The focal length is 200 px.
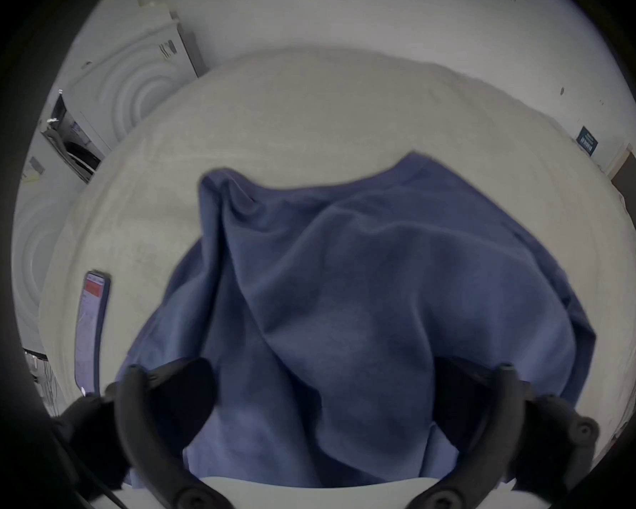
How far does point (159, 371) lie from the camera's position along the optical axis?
0.178 feet

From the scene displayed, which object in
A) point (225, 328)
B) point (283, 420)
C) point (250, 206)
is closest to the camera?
point (283, 420)

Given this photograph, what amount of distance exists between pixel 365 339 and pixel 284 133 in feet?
0.664

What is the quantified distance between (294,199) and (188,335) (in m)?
0.100

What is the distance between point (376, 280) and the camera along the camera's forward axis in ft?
0.297

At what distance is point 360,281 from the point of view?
0.092 m

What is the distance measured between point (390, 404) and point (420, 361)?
0.022m

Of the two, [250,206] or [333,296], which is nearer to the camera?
[333,296]

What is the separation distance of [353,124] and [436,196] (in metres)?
0.120

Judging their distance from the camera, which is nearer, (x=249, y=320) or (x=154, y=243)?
(x=249, y=320)

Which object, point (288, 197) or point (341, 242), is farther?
point (288, 197)

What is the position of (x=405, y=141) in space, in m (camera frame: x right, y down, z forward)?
(0.086, -0.112, 0.169)

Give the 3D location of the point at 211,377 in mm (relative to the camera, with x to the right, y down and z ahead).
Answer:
(-52, 60, 78)

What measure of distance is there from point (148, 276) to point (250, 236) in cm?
12.5

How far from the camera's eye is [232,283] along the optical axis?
0.102 metres

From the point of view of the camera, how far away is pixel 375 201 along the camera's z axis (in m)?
0.119

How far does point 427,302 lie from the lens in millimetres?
82

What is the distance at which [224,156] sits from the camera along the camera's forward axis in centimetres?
18.4

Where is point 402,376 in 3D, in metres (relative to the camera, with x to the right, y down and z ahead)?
(0.036, 0.052, 0.071)

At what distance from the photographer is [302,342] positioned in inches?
3.16

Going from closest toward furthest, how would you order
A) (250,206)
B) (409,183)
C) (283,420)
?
(283,420) < (250,206) < (409,183)

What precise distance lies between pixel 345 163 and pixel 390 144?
54 mm

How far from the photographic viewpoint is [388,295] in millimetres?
86
